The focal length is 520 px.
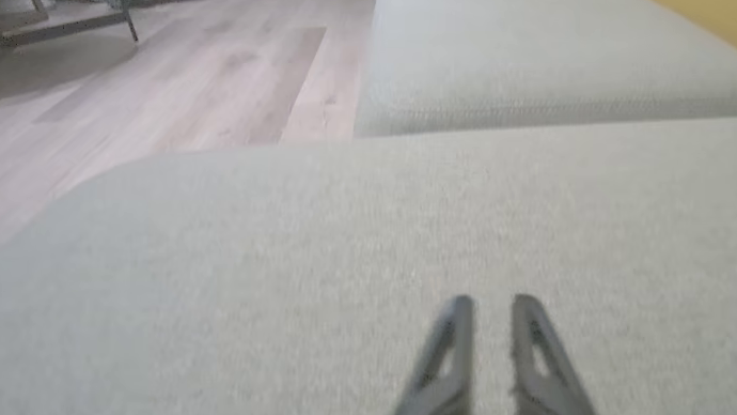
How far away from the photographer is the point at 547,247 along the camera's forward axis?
280mm

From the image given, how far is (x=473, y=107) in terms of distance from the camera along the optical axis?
603 millimetres

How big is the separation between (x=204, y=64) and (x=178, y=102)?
0.364 m

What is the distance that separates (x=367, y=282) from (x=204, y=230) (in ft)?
0.419

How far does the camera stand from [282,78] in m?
1.830

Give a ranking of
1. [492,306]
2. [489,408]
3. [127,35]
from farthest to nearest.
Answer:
1. [127,35]
2. [492,306]
3. [489,408]

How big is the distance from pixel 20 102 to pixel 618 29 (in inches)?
71.49

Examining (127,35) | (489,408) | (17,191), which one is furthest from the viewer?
(127,35)

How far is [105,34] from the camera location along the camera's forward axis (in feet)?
8.355

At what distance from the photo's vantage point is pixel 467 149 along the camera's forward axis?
0.413 metres

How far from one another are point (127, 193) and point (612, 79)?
0.512 metres

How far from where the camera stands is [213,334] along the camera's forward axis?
269 millimetres

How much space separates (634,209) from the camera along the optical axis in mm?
298

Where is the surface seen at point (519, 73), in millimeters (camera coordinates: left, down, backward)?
(-181, -163, -625)

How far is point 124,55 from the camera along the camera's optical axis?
225.5cm

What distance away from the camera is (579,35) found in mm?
690

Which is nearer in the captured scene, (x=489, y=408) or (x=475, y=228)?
(x=489, y=408)

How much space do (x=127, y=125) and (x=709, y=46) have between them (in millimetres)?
1449

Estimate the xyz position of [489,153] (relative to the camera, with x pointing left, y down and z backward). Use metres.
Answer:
(-0.093, -0.042, -0.399)

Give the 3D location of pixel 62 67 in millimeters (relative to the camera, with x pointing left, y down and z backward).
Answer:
(1056, -483, -2155)

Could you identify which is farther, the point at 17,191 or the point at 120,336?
the point at 17,191

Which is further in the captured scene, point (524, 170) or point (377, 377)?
point (524, 170)

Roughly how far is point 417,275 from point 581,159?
17.3 cm
